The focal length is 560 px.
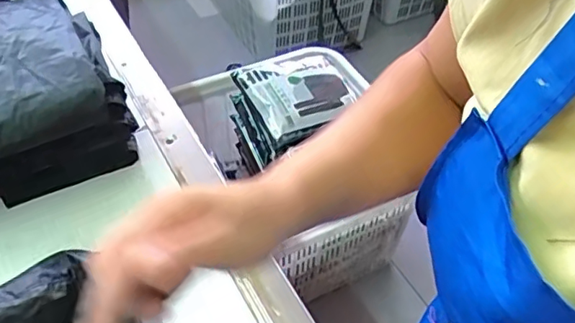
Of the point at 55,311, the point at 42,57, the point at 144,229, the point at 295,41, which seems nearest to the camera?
the point at 144,229

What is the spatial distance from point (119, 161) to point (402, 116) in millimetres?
417

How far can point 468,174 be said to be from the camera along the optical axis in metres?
0.28

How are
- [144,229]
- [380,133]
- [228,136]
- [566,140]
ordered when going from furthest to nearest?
[228,136]
[380,133]
[144,229]
[566,140]

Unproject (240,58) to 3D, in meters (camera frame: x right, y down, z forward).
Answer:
(-0.224, -0.487, 2.665)

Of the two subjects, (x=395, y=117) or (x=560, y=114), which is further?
(x=395, y=117)

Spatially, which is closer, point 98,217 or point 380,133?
point 380,133

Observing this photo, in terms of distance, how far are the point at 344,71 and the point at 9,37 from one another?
1.00 meters

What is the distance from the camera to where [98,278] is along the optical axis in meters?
0.26

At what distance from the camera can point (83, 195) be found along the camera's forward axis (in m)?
0.66

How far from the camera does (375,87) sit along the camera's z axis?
43.0 cm

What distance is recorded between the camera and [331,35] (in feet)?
8.10

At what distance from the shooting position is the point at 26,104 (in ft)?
1.96

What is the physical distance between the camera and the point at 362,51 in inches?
102.64

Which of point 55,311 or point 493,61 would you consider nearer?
point 493,61

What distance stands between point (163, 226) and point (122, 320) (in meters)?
0.05

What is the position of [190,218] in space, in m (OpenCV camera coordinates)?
(-0.048, 0.028, 0.281)

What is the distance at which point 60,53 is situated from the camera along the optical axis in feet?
2.12

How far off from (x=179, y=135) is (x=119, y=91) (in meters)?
0.10

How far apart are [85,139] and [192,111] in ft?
3.16

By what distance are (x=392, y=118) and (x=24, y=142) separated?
0.41 meters

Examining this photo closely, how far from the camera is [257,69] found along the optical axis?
4.945 ft

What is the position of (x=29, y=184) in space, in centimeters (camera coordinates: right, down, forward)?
(-30.0, 2.7, 65.2)
